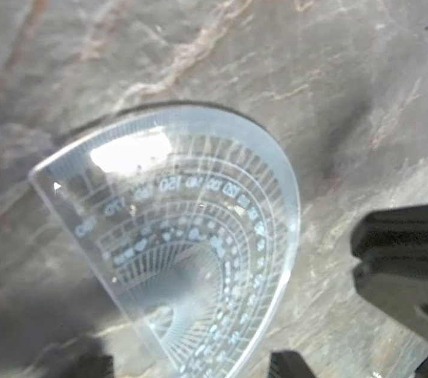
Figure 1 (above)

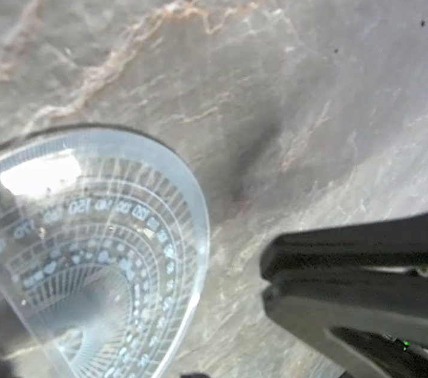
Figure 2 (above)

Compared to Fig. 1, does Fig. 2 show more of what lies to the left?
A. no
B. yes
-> A
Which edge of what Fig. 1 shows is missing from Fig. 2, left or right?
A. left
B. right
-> A
